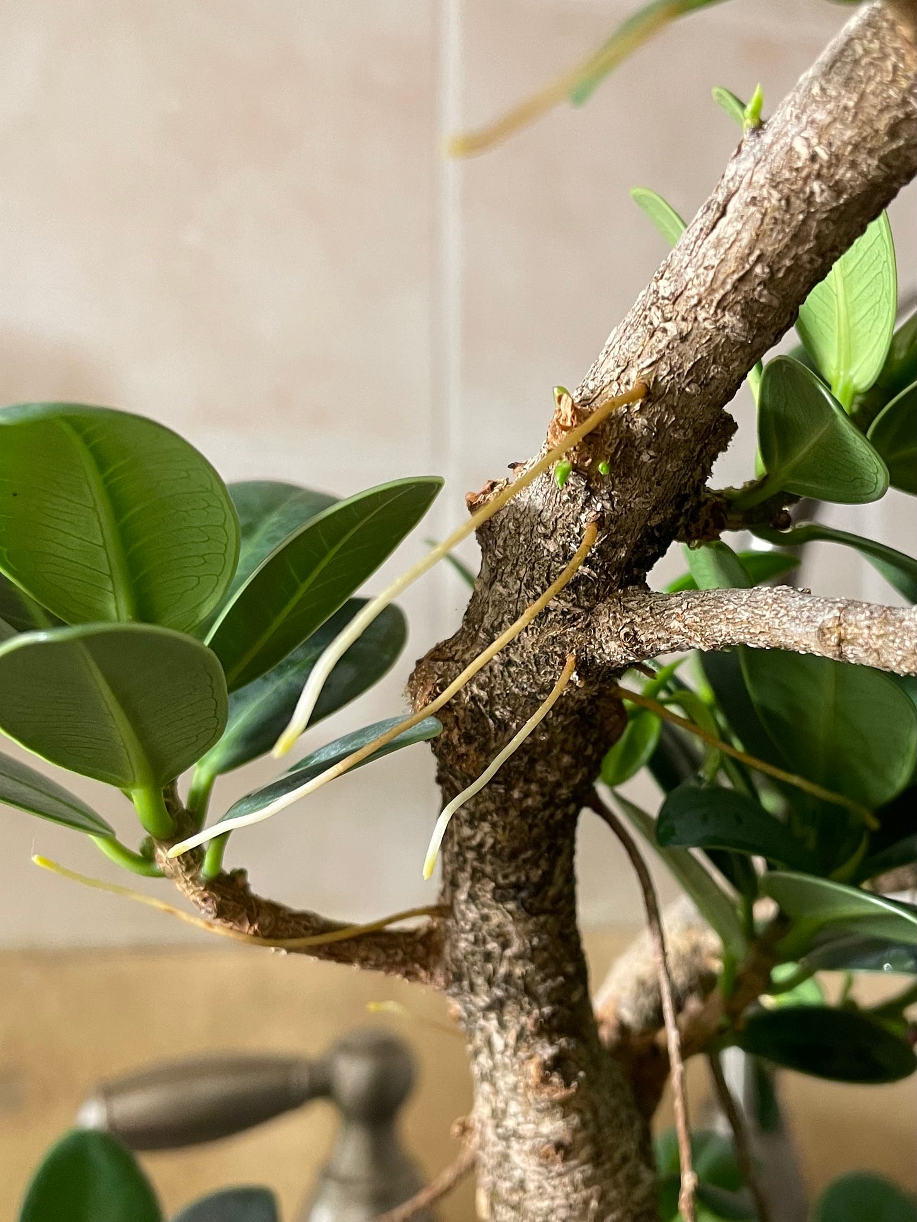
What does the thin hanging root near (x=407, y=720) measure lengthwise?
I'd put the thin hanging root near (x=407, y=720) at 8.4 cm.
